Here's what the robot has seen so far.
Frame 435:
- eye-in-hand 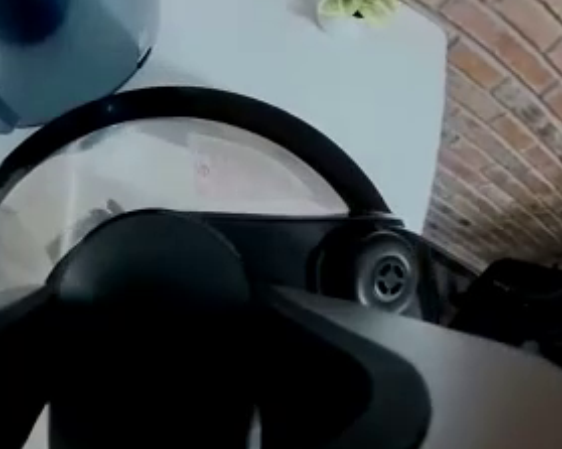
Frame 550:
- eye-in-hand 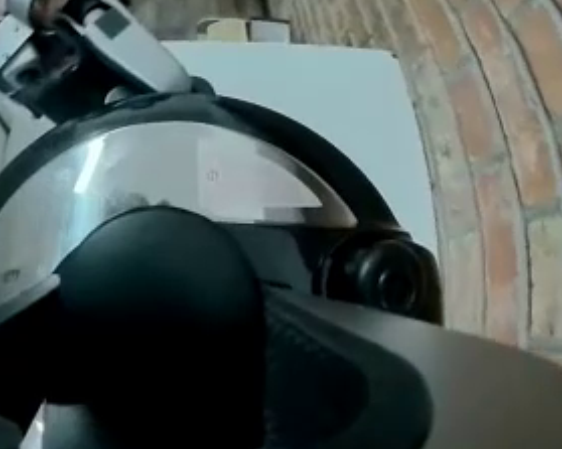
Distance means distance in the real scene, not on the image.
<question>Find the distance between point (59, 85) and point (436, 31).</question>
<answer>Roughly 17.8 in</answer>
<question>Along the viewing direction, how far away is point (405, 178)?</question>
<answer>Roughly 16.5 in</answer>
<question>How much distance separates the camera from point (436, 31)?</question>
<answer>Roughly 14.5 in</answer>
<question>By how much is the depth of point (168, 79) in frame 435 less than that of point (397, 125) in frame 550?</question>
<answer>7.4 in</answer>
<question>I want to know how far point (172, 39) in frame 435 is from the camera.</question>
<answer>Roughly 9.8 in</answer>
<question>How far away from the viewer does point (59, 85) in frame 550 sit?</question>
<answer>Roughly 6.2 in</answer>
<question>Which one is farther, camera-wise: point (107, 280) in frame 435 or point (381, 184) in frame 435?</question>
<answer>Point (381, 184) in frame 435</answer>
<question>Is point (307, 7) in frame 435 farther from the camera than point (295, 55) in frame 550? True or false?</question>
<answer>False</answer>
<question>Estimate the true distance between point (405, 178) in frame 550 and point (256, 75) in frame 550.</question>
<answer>Roughly 9.4 in</answer>
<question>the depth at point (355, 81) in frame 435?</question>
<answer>Roughly 12.4 in</answer>
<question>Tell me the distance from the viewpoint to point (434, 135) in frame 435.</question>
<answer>Roughly 13.5 in</answer>
